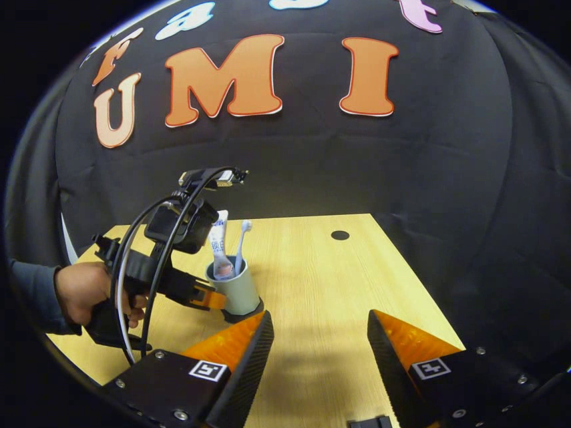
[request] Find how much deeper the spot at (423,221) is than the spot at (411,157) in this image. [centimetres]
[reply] Roughly 8.9cm.
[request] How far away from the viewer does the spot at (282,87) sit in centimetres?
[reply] Roughly 47.3cm.
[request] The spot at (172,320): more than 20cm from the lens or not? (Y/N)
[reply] Y.
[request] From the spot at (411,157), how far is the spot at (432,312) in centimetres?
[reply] Roughly 50.1cm.
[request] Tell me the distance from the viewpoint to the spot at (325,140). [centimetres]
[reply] Roughly 55.5cm.
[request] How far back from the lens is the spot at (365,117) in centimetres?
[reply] Roughly 50.1cm.
